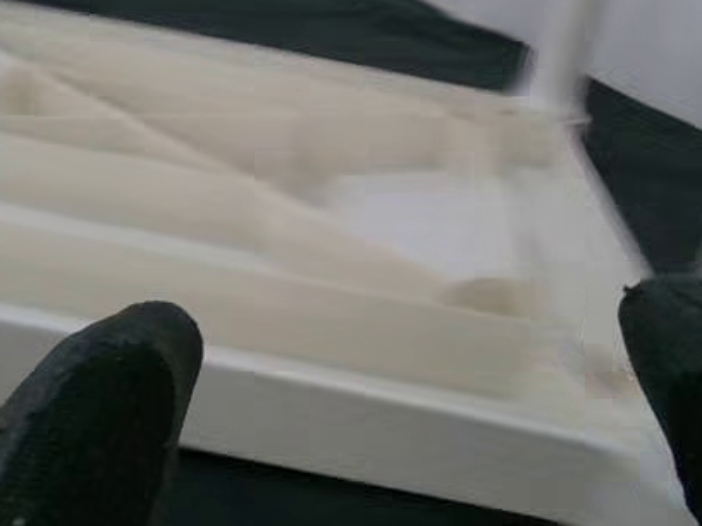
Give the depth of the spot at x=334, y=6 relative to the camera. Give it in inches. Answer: ~33.9 in.
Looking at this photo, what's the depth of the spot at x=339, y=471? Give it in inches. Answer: ~6.8 in.
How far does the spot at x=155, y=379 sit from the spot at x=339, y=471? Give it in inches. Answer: ~3.8 in.
